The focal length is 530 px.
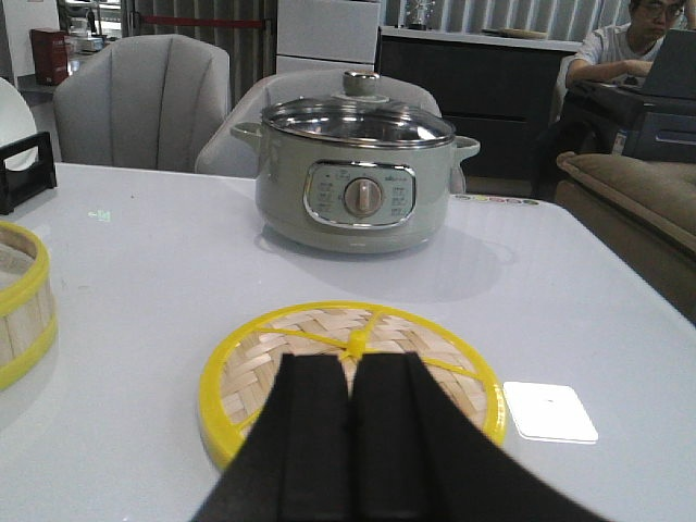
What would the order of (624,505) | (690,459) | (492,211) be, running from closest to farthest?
(624,505) < (690,459) < (492,211)

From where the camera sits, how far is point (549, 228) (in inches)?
31.06

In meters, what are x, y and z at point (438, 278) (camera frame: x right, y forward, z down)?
(0.107, 0.605, 0.034)

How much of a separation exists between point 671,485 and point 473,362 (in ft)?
0.483

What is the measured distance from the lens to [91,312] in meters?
0.484

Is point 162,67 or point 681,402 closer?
point 681,402

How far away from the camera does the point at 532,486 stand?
73 mm

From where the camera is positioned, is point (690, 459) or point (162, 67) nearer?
point (690, 459)

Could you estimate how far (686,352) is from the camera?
504mm

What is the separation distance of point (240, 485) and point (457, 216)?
75.7 cm

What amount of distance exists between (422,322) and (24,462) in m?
0.307

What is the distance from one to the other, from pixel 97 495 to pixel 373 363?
0.894ft

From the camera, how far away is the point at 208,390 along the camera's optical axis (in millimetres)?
370

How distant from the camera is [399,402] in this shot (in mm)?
99

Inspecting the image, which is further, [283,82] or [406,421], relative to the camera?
[283,82]

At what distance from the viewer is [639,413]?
1.367 ft

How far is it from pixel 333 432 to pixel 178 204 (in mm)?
708

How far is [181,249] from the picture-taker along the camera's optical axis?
622 millimetres

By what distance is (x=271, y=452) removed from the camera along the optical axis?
0.275 ft

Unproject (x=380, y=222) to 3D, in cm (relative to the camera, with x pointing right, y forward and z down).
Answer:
(3.9, 58.8, -2.9)

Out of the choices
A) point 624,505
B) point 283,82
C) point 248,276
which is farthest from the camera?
point 283,82

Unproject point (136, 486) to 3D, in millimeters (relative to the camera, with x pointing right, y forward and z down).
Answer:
(-122, 317, 140)

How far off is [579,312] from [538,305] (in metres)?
0.040
